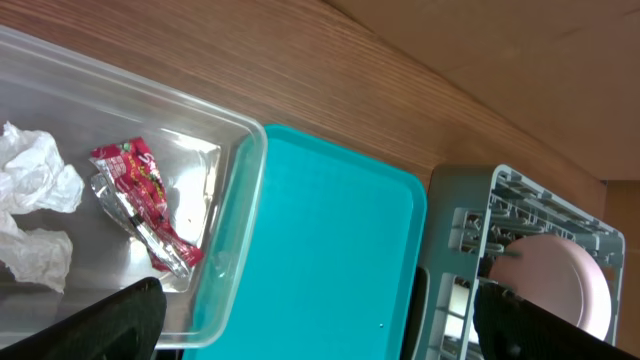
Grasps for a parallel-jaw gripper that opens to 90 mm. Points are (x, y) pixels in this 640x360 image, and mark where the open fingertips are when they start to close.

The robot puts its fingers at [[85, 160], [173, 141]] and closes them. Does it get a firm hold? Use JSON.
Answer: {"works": false, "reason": "off_balance"}

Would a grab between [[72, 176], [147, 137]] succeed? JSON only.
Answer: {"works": false, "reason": "off_balance"}

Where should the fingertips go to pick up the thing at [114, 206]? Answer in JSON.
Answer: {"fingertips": [[106, 231], [179, 198]]}

